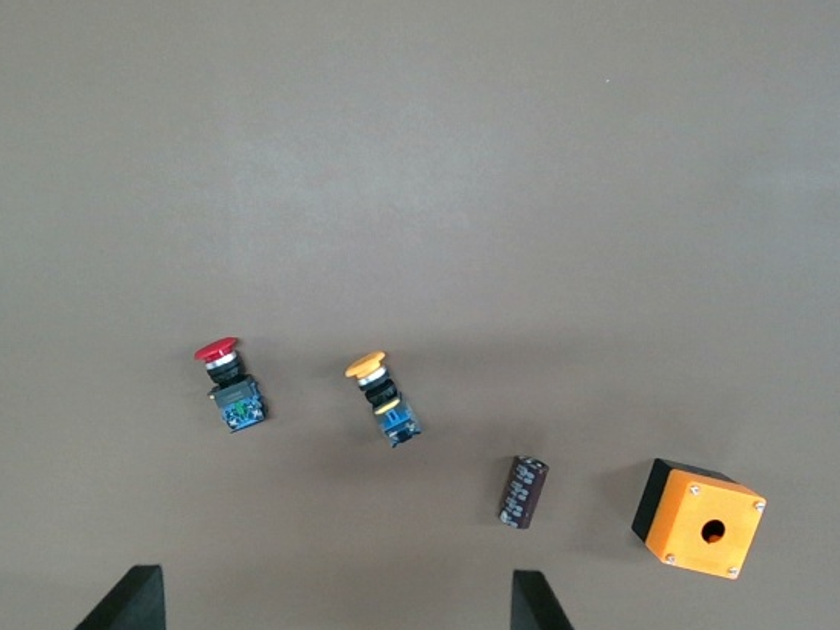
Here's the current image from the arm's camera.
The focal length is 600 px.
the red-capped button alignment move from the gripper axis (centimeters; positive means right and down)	(-12, -4)
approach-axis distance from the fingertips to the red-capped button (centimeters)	35
